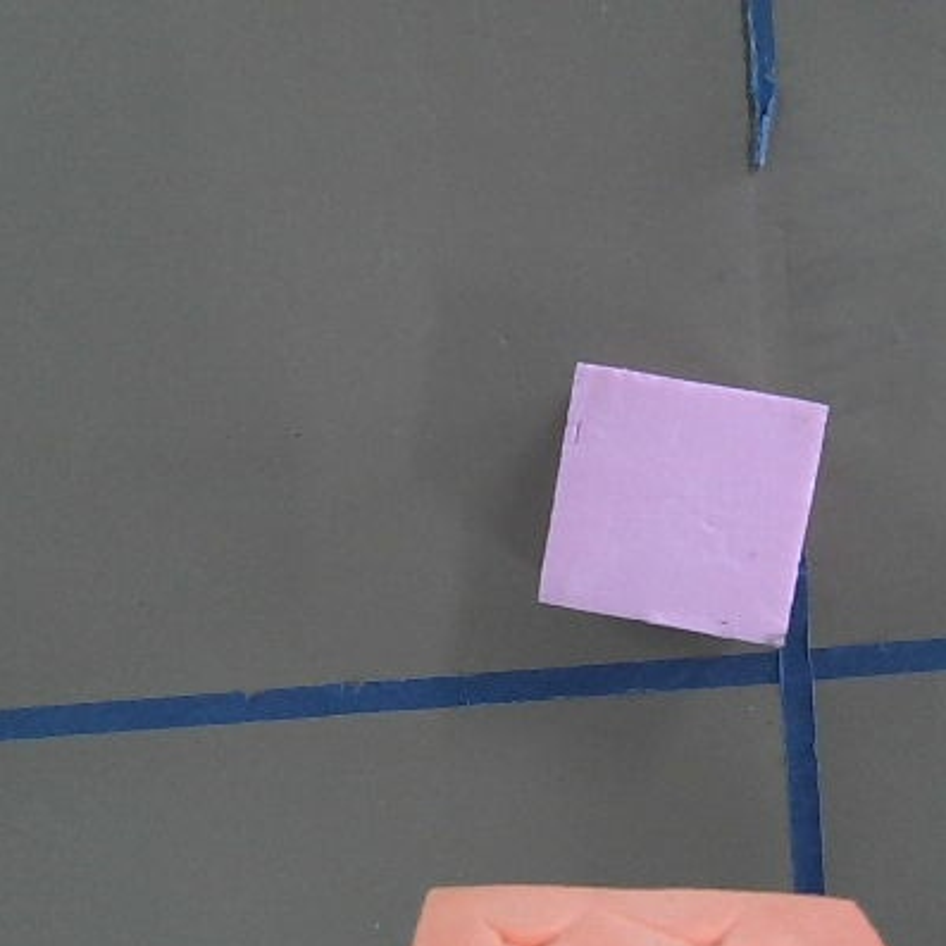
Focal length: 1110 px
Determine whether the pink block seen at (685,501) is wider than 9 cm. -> No
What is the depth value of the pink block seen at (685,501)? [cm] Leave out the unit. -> 26.9
